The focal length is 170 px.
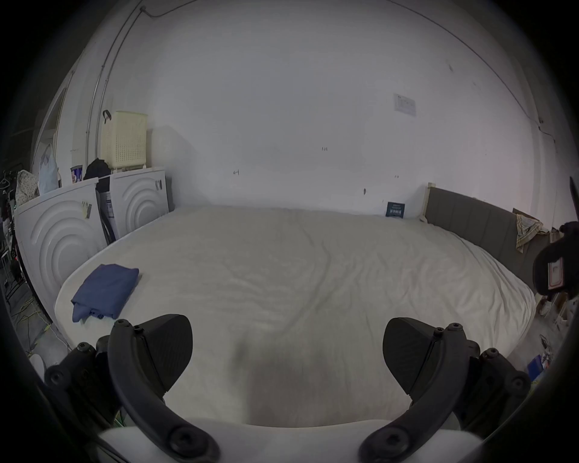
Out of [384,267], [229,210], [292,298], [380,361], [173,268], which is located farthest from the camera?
[229,210]

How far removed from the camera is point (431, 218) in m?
1.06

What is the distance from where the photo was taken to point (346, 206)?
1.27 meters

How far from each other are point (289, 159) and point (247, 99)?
580 millimetres

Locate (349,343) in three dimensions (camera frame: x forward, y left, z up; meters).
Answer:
(0.277, -0.116, -0.216)

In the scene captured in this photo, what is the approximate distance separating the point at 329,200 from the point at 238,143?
0.81 meters

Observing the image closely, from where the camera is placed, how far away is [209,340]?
0.853ft

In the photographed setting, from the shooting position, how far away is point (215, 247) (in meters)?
0.59

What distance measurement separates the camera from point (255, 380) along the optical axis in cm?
20.3

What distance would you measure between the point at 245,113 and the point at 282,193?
0.68 m

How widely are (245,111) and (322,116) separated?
568 mm

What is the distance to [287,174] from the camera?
3.958ft

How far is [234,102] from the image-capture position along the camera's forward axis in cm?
101.3

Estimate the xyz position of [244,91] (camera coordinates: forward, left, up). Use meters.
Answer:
(0.980, 0.342, 1.061)

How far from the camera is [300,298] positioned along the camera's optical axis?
39.4 centimetres

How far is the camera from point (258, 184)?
1.24 meters

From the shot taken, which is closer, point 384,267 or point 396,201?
point 384,267

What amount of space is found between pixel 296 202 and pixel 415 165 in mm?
1065

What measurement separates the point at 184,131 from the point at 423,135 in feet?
6.61

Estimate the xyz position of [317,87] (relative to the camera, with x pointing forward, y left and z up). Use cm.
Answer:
(95.6, -20.4, 106.8)

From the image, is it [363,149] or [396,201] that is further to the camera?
[396,201]

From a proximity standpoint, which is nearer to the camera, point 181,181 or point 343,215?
point 343,215

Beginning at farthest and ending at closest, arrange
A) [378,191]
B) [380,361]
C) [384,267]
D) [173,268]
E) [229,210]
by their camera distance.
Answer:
1. [378,191]
2. [229,210]
3. [384,267]
4. [173,268]
5. [380,361]
